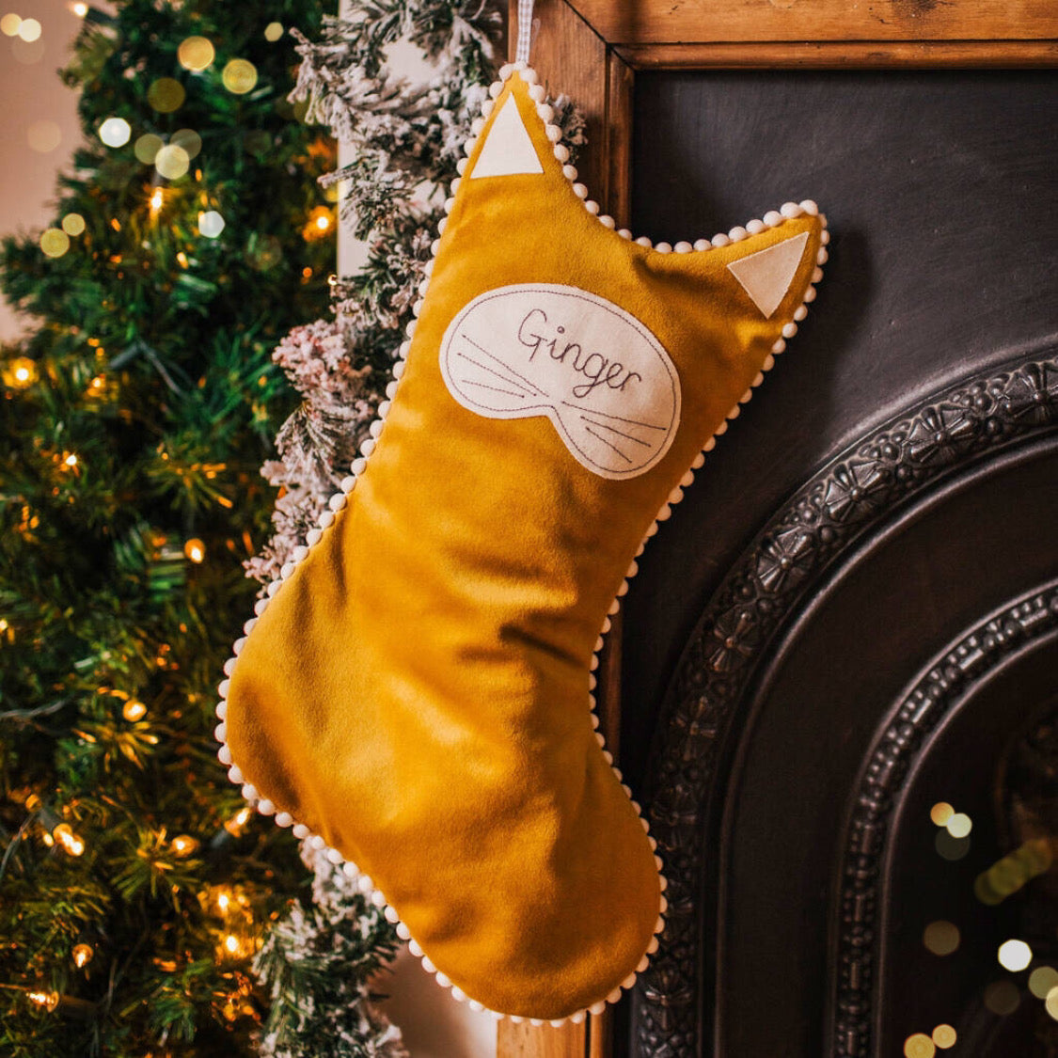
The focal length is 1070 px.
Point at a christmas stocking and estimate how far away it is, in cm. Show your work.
Pixel: (507, 569)
Endpoints: (425, 962), (529, 73)
Apparent span = sqrt((529 - 425)^2 + (962 - 73)^2) = 895 px
Actual span: about 43.3 cm
Distance from the camera = focal length * actual span / apparent span = 1070 * 43.3 / 895 = 51.8 cm
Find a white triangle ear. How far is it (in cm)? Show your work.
Pixel: (769, 272)
Endpoints: (750, 295), (805, 231)
Apparent span = sqrt((805 - 750)^2 + (295 - 231)^2) = 84 px
Actual span: about 4.2 cm
Distance from the camera = focal length * actual span / apparent span = 1070 * 4.2 / 84 = 53.5 cm
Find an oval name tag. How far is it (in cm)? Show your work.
Pixel: (567, 372)
Endpoints: (455, 318), (675, 425)
Apparent span = sqrt((675 - 455)^2 + (425 - 318)^2) = 245 px
Actual span: about 11.6 cm
Distance from the camera = focal length * actual span / apparent span = 1070 * 11.6 / 245 = 50.7 cm
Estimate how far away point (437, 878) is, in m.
0.512
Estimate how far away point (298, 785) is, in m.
0.536
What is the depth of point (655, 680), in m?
0.583
